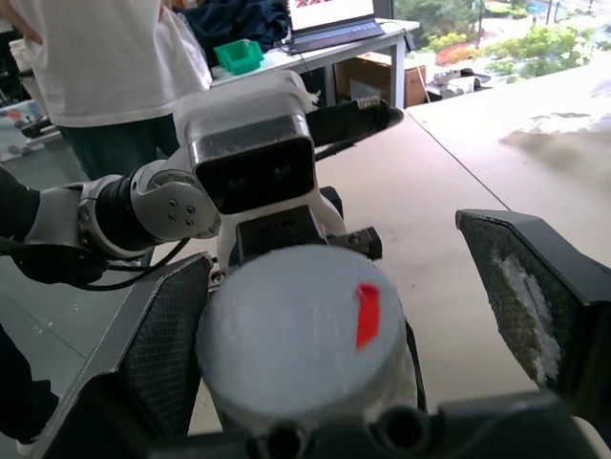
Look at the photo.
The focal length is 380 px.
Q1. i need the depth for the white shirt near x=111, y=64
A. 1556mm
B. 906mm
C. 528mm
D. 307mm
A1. B. 906mm

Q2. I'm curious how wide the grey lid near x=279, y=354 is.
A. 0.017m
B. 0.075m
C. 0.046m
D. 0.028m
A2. C. 0.046m

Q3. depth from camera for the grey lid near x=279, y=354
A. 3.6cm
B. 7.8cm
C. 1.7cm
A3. B. 7.8cm

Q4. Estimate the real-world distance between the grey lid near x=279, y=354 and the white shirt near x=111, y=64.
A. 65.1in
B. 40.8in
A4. B. 40.8in

